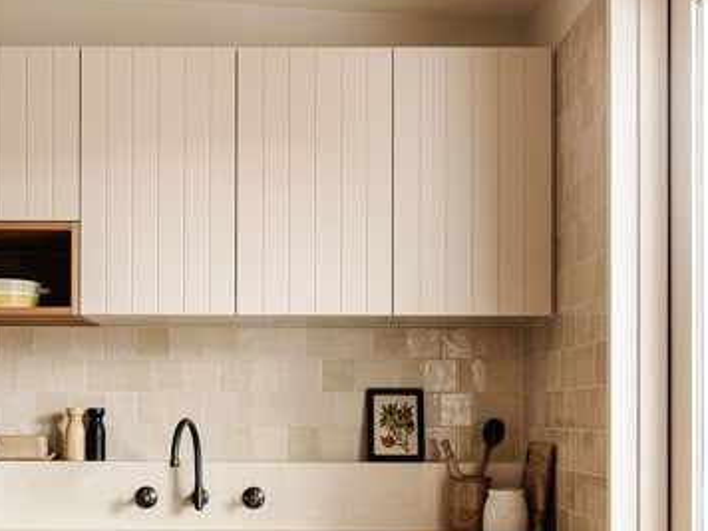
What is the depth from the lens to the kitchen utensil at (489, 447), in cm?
312.7
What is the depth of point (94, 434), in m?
3.17
